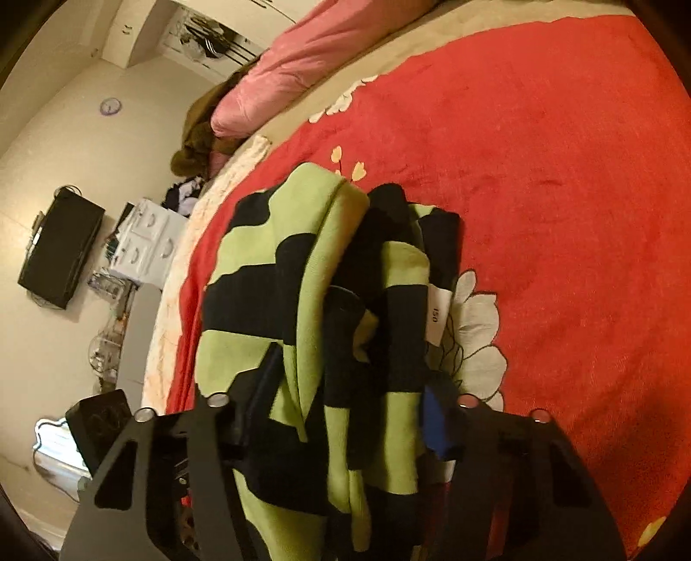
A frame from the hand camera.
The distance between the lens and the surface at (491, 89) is 5.0 inches.
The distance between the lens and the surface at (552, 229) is 3.4 inches.
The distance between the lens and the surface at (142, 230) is 52.6 inches.
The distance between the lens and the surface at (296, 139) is 12.5 inches.
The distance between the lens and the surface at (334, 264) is 3.6 inches.
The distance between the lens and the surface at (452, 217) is 4.8 inches.
